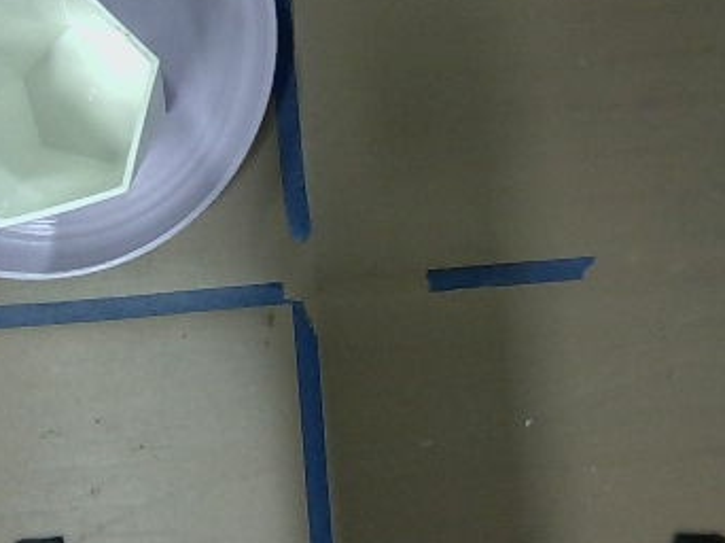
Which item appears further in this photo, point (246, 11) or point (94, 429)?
point (94, 429)

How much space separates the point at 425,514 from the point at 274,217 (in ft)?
0.502

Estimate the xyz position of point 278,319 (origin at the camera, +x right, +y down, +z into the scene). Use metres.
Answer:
(-0.038, 0.021, 0.440)

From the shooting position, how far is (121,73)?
40.6cm

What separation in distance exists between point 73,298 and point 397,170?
15.5cm

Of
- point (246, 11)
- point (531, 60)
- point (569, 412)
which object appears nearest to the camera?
point (246, 11)

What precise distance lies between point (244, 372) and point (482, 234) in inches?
4.83

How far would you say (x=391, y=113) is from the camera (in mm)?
425

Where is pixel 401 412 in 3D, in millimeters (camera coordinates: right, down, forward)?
(17, 63, 452)

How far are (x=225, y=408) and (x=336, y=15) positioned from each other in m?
0.181

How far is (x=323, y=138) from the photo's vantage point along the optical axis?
42.5 cm

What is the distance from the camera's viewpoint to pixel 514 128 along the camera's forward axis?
431 mm

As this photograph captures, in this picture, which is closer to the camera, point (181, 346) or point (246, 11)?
point (246, 11)

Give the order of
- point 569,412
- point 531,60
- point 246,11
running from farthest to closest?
point 569,412 > point 531,60 > point 246,11

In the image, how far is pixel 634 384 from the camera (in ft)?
1.498

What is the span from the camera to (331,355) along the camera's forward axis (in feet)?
1.458

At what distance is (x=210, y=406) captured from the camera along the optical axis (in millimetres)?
445

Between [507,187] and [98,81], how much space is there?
184mm

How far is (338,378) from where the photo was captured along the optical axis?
44.6cm

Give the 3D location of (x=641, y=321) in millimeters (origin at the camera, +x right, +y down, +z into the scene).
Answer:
(124, 22, 451)

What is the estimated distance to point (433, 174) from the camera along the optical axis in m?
0.432

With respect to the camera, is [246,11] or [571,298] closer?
[246,11]

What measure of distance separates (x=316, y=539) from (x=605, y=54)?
25.3cm
